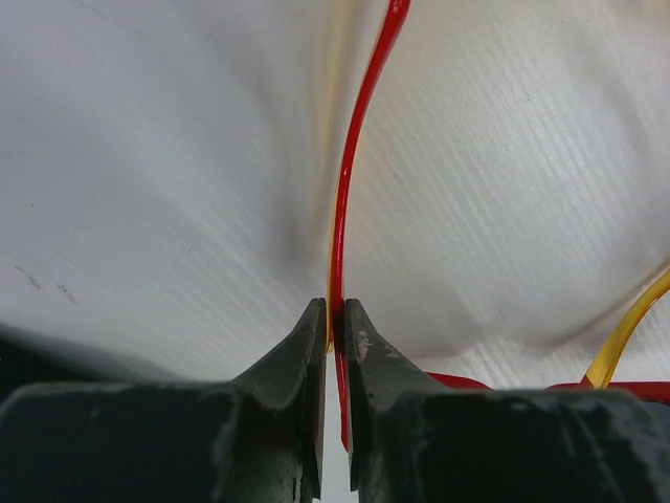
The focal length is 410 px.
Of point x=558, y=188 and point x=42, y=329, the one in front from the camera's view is point x=558, y=188.
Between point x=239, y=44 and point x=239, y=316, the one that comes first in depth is point x=239, y=44.
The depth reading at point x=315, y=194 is 5.8 in.
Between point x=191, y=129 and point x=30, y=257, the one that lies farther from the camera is point x=30, y=257.
